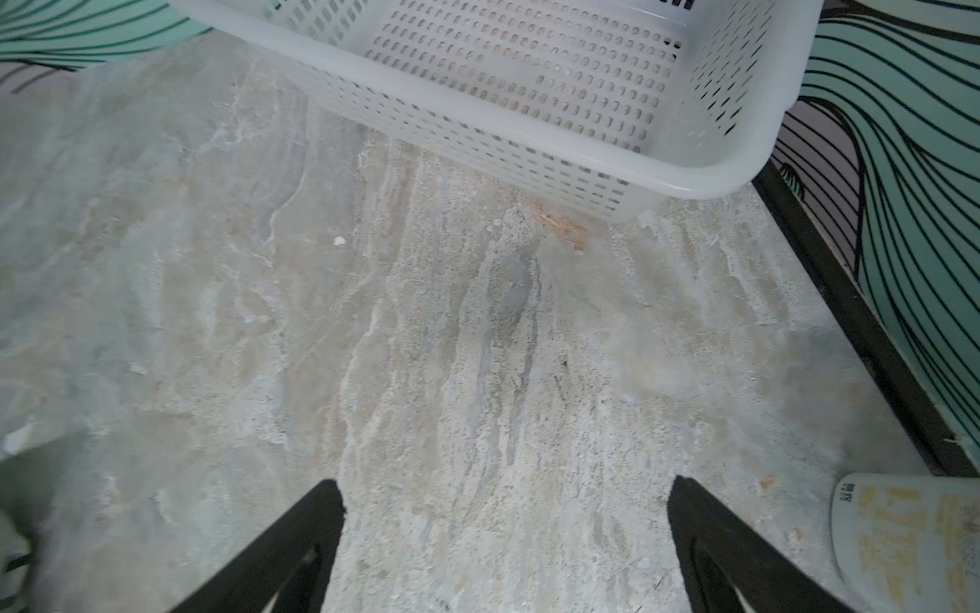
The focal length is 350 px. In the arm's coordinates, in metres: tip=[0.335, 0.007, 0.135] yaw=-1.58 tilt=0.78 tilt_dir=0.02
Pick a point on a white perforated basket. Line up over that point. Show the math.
White perforated basket: pixel (617, 105)
Spot straight below the gripper: (505, 453)
Offset right in the picture ≈ 0.094 m
Offset up in the picture ≈ 0.247 m
Picture right, in the arm's axes = (cos(yaw), sin(yaw)) = (cos(-1.58), sin(-1.58)) = (-0.009, -1.000)
Picture up, in the arm's axes = (-sin(yaw), cos(yaw)) = (1.000, -0.009)
Move = offset right * picture right + offset up * picture up = 0.094 * (-0.009, -1.000) + 0.247 * (1.000, -0.009) = (0.246, -0.096) m
New position = tip + move = (0.335, 0.007) + (0.246, -0.096) = (0.581, -0.089) m
Distance to move = sqrt(0.246^2 + (-0.096)^2) = 0.264 m
Lined up already (within 0.02 m)? 0.264 >= 0.02, so no
